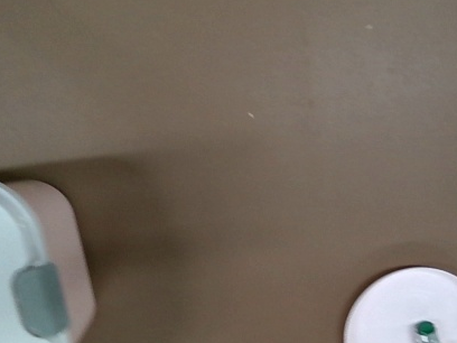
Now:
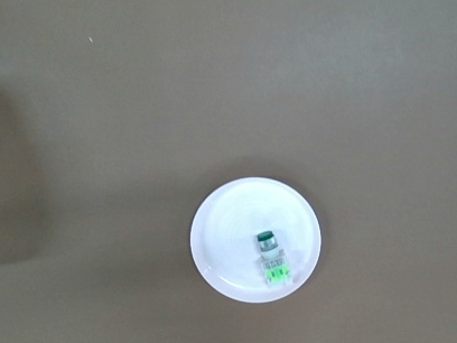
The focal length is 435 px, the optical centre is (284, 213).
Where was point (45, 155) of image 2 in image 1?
[187, 238]
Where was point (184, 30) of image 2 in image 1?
[355, 108]
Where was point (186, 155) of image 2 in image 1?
[344, 240]
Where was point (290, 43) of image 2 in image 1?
out of view
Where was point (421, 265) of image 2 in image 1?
out of view
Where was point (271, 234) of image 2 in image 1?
[432, 327]
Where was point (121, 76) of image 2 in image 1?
[281, 155]
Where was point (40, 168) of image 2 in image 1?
[181, 252]
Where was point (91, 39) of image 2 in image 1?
[251, 115]
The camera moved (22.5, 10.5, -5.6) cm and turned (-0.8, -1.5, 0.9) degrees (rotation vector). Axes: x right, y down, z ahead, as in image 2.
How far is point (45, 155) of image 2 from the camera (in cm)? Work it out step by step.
Match in image 1: (187, 238)
Lens distortion: small
Corrected for the turn = (187, 238) rotated by (0.8, 1.5, -0.9) degrees = (199, 233)
Parallax in x = 199 − 45 = 154 px
Pixels from centre = 199 − 284 = -85 px
Depth = (focal length × move right − pixels from centre × move ahead) / parallax = (435 × 22.5 − (-85) × (-5.6)) / 154 = (9787.5 − 476) / 154 = 9311.5 / 154 = 60.5 cm
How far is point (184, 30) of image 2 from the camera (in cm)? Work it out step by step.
Match in image 1: (355, 108)
Lens distortion: small
Corrected for the turn = (355, 108) rotated by (0.8, 1.5, -0.9) degrees = (365, 100)
Parallax in x = 365 − 184 = 181 px
Pixels from centre = 365 − 284 = 81 px
Depth = (focal length × move right − pixels from centre × move ahead) / parallax = (435 × 22.5 − 81 × (-5.6)) / 181 = (9787.5 − (-453.6)) / 181 = 10241.1 / 181 = 56.6 cm
